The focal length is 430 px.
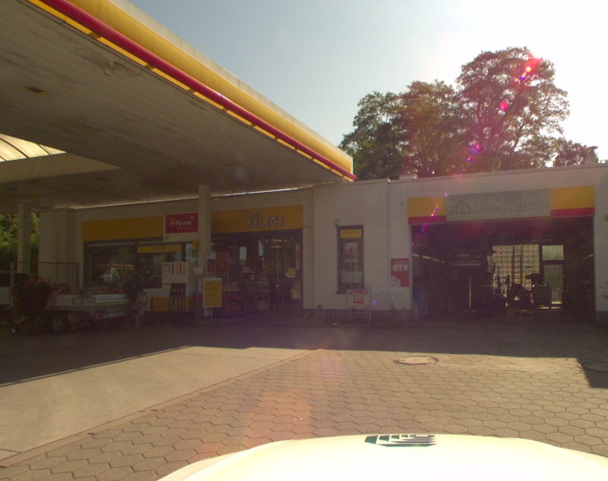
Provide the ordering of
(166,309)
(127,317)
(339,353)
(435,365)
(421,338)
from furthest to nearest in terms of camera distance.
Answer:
(166,309) → (127,317) → (421,338) → (339,353) → (435,365)

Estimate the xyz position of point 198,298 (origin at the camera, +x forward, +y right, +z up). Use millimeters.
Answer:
(15156, -3308, -1939)

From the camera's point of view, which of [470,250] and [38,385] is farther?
[470,250]

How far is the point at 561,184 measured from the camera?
11.3 meters

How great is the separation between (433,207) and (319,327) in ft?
16.6

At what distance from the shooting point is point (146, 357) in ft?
29.4

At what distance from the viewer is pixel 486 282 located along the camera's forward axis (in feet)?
62.6

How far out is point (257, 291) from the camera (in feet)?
53.2

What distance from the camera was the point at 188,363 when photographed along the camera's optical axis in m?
8.07

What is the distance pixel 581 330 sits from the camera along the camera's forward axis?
9.40 m

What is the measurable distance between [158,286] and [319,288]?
24.0ft

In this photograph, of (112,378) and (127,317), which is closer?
(112,378)

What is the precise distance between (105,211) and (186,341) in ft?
36.0

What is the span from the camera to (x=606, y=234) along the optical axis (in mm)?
10578

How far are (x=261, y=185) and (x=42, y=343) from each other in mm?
7537

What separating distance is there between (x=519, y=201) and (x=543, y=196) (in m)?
0.67

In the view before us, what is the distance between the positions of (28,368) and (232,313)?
756cm

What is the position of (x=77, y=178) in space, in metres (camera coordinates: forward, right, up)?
(15.51, -6.86, 1.84)

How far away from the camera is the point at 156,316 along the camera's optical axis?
16.2 metres

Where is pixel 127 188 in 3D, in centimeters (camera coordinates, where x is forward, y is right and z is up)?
(1667, -586, 170)

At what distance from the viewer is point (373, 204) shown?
13774 millimetres

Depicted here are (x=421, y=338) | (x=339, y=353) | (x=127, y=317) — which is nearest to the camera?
(x=339, y=353)

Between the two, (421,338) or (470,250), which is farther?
(470,250)
